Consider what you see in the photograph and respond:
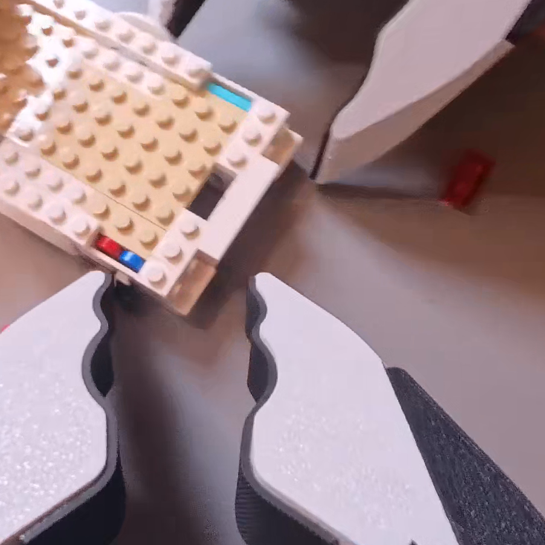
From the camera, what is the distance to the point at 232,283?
0.149 metres

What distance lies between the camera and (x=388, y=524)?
67 millimetres

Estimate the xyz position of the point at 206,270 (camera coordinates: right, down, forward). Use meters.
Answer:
(-0.020, 0.000, 0.134)

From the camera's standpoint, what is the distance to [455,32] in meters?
0.122

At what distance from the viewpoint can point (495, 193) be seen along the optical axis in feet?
0.550

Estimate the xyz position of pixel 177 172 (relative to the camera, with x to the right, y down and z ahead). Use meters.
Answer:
(-0.028, -0.028, 0.136)

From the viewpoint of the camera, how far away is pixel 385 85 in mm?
130

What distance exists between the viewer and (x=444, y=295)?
0.513 feet

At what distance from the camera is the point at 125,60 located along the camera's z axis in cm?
14.3

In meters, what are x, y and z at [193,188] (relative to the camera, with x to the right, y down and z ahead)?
(-0.023, -0.023, 0.135)

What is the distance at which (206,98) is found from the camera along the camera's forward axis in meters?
0.144

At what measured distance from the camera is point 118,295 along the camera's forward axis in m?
0.143
